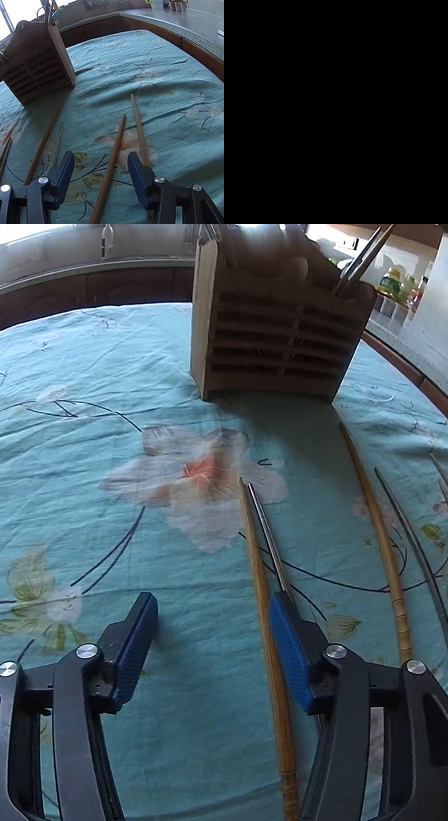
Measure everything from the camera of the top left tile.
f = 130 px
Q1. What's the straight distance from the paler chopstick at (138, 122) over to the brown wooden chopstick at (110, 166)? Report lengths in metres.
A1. It comes to 0.065 metres.

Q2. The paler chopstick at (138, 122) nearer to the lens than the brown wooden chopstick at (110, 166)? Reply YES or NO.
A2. NO

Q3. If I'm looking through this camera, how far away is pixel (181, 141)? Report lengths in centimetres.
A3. 13.5 centimetres or so.

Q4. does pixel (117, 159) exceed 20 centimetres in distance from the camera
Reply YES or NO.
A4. NO

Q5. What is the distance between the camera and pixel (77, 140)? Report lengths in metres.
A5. I'd estimate 0.169 metres.

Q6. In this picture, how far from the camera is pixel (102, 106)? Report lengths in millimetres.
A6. Roughly 204 millimetres from the viewpoint.

